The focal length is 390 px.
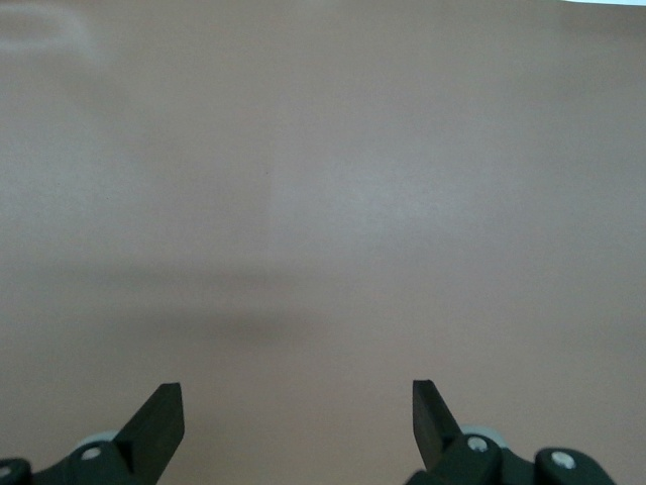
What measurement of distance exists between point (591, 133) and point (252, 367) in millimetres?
644

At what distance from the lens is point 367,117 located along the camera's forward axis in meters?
0.600

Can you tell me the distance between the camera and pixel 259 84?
1.957ft

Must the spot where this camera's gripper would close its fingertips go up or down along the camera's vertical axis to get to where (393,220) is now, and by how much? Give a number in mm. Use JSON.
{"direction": "up", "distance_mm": 96}

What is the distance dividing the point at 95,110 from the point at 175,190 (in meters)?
0.173

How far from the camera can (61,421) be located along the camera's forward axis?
0.607 meters

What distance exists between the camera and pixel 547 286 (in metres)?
0.613

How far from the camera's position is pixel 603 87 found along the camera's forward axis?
602mm

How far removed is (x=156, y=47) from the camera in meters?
0.593

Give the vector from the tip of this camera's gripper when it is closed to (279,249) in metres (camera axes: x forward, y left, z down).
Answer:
(0.442, 0.061, -0.052)

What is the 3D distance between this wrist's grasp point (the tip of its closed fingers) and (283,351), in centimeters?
46.3

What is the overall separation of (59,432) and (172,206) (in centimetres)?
39.8

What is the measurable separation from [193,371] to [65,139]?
40.9cm

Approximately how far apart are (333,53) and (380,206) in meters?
0.246

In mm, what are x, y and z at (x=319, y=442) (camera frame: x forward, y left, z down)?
(616, 9, 314)

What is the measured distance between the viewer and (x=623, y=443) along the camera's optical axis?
2.041ft

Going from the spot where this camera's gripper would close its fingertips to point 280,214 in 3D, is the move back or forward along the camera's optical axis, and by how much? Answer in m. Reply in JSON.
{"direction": "forward", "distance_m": 0.440}

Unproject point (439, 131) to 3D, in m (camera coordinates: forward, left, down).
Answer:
(0.602, -0.177, -0.173)

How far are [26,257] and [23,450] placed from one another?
301mm

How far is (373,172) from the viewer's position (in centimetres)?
60.4

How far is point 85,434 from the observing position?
60.8 centimetres

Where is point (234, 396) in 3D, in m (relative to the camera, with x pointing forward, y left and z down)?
(0.611, 0.142, 0.239)
